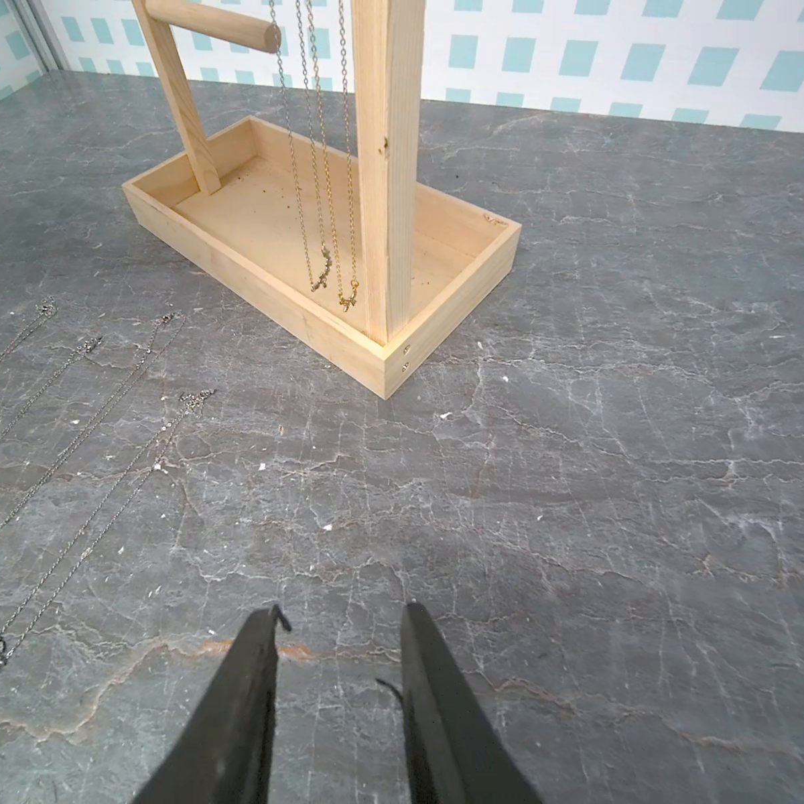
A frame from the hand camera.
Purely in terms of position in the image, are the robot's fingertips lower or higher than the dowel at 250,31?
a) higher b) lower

b

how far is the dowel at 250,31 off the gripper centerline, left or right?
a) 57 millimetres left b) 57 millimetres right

a

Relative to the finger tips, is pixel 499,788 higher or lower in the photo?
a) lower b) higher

a

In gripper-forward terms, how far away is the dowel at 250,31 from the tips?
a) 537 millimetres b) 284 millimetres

b

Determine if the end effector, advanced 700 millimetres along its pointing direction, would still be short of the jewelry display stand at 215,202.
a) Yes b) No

b

